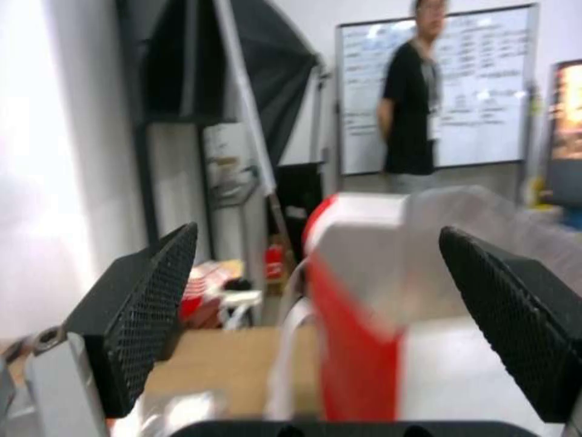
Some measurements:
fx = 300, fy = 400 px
### Please compare the point at column 287, row 101 and the point at column 426, row 108 and say which is nearer to the camera.
The point at column 287, row 101.

### Please compare the point at column 545, row 42 and the point at column 61, row 45 and say which is nearer to the camera.
The point at column 61, row 45.

### Please compare the point at column 72, row 281 and the point at column 182, row 27 and say which is nearer to the camera.
The point at column 72, row 281.

### Along the viewing direction, how far away is the point at column 142, row 300? Report lengths in m.
0.082 metres.

